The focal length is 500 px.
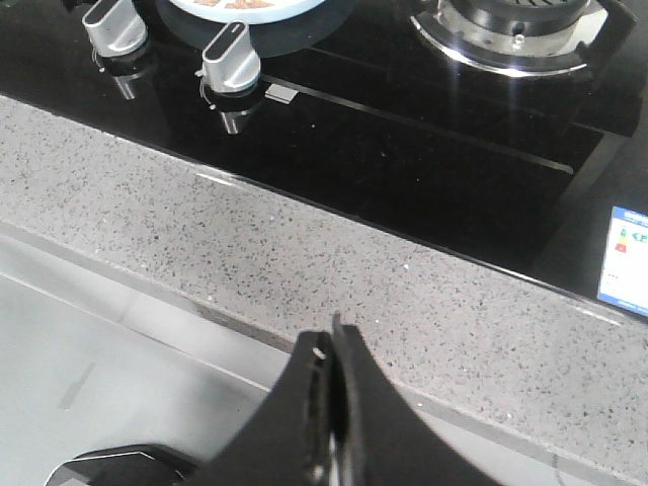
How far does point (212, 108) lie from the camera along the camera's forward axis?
356mm

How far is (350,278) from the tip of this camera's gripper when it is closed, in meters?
0.187

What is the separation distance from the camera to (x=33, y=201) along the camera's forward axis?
0.330m

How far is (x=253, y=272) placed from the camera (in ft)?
1.002

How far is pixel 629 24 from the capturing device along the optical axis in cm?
31.5

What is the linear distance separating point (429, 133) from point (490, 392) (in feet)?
0.564

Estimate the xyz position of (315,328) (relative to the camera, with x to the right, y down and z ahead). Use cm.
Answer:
(-0.3, 5.7, 28.9)

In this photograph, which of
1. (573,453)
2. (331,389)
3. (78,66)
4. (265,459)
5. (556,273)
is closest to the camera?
(265,459)

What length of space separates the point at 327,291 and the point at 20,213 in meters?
0.206

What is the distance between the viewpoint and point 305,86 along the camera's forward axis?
0.366m

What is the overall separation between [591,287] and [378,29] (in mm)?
243

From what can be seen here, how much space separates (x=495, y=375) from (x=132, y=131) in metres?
0.283

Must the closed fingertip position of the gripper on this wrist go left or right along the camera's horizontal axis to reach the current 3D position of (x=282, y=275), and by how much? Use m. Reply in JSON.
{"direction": "left", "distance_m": 0.026}

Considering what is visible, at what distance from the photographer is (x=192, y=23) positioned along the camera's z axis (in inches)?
15.69

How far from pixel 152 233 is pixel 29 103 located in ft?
0.487

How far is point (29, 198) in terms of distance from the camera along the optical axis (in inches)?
13.02

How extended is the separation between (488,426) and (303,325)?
0.370 ft

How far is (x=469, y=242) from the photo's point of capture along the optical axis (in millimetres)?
306

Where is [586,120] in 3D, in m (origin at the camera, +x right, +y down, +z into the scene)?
(0.183, -0.076, 0.347)

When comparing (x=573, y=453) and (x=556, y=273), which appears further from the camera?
(x=556, y=273)

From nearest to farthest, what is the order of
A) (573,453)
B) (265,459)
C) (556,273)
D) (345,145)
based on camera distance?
(265,459), (573,453), (556,273), (345,145)

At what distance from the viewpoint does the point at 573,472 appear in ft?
0.856

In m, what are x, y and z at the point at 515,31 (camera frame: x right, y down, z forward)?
(0.143, -0.146, 0.369)

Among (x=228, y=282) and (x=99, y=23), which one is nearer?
(x=228, y=282)

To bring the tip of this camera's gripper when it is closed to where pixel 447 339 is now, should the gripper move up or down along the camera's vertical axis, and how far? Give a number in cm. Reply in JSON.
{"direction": "down", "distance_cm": 3.0}

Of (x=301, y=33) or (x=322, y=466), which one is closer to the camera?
(x=322, y=466)

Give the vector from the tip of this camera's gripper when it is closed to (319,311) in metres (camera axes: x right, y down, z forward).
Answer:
(-0.004, 0.015, 0.177)
